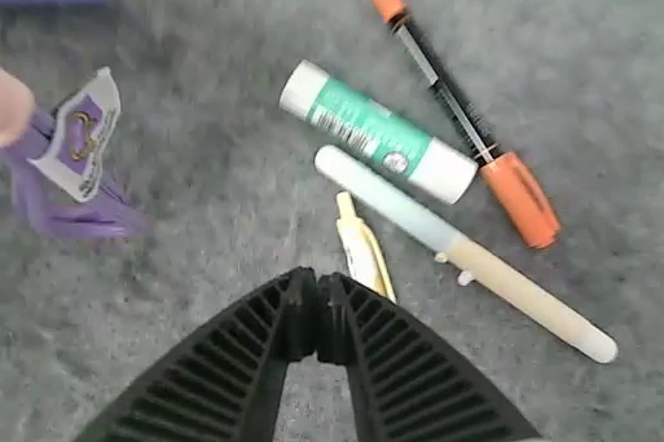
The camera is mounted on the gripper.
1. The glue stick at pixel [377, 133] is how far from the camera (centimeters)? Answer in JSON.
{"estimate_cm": 22.6}
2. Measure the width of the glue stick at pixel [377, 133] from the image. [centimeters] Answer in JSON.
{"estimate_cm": 2.1}
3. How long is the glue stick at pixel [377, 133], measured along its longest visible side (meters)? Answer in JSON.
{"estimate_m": 0.082}
